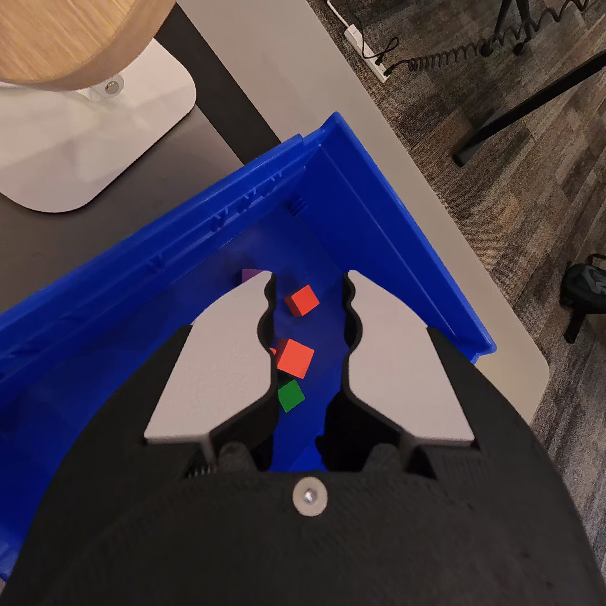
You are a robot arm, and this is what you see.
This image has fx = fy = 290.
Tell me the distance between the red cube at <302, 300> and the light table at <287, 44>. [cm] ~26.8 centimeters.
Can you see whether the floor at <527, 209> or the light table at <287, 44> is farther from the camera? The floor.
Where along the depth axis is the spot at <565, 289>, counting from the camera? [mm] ~1729 millimeters.
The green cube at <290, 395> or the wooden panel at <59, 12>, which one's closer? The wooden panel.
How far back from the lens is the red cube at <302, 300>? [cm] ~25.1 centimeters.
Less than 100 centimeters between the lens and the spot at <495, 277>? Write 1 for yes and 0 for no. 0
